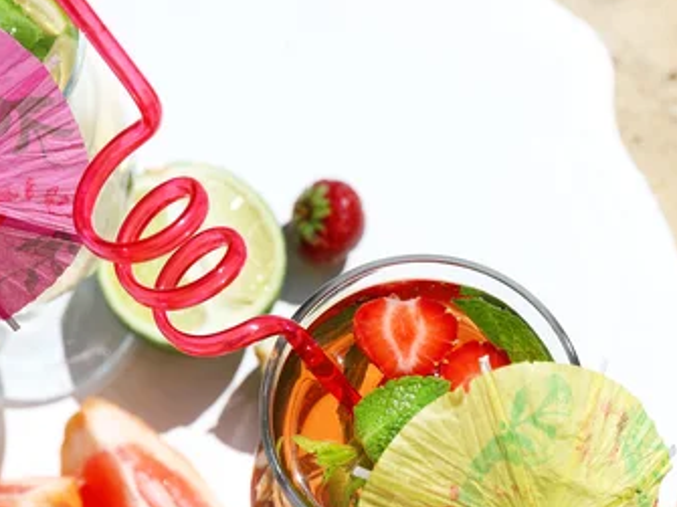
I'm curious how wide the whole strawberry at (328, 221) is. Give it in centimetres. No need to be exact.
2 cm
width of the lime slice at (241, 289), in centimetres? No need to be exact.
5 cm
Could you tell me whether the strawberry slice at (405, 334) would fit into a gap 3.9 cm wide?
Yes
